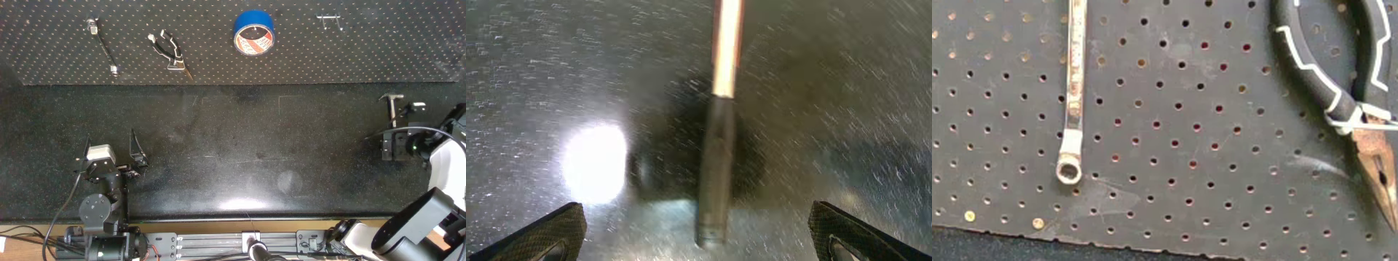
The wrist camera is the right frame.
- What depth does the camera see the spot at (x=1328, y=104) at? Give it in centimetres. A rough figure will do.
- 31 cm.
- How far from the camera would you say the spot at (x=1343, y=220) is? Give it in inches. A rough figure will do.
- 13 in.
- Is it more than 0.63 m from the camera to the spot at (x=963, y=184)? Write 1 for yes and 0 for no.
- 0
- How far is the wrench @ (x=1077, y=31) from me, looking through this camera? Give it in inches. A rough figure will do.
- 11 in.
